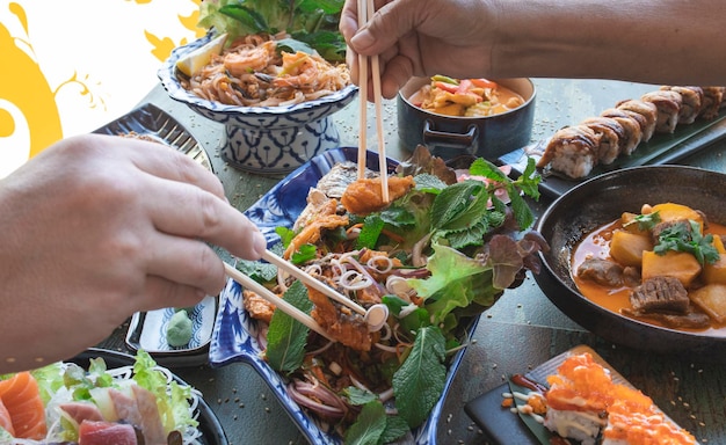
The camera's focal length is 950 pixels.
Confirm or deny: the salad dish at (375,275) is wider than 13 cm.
yes
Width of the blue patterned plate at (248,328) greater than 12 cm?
yes
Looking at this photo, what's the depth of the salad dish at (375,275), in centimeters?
72.5 cm
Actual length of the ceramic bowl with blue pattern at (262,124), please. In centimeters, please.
18.4 cm
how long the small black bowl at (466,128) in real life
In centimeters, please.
13.1 cm
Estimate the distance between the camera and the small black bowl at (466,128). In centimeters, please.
91.5 cm
